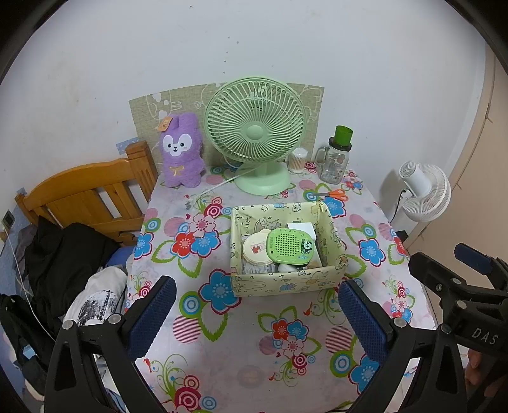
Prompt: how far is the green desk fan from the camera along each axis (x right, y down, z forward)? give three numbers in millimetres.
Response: (-2, -201, 340)

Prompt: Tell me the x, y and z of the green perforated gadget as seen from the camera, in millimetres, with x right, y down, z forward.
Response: (62, 46, 368)

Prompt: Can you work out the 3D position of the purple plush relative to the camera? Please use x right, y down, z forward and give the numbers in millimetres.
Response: (-211, -222, 486)

